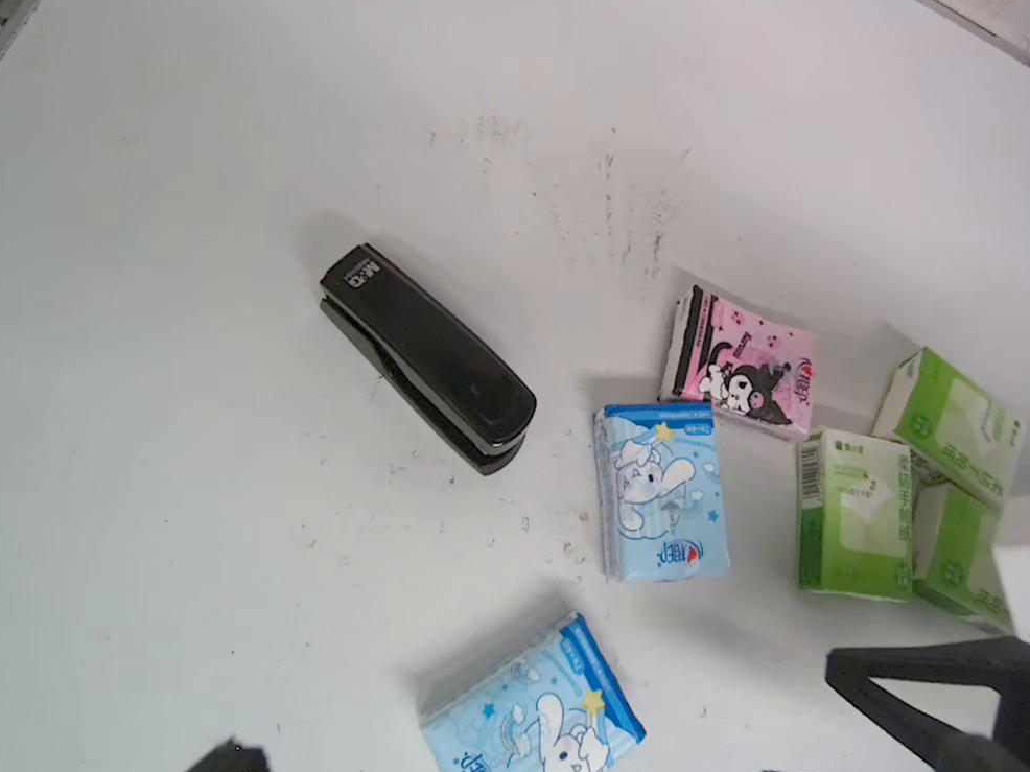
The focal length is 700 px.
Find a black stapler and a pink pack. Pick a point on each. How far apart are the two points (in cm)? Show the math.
Black stapler: at (476, 402), depth: about 28.0 cm
Pink pack: at (741, 359), depth: about 34.2 cm
Offset across the image: about 11.8 cm
Depth offset = 34.2 - 28.0 = 6.2 cm
Distance = sqrt(offset across the image^2 + depth offset^2) = sqrt(11.8^2 + 6.2^2) = 13.3 cm
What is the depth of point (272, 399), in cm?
29.8
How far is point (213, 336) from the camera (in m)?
0.298
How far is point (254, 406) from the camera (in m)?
0.295
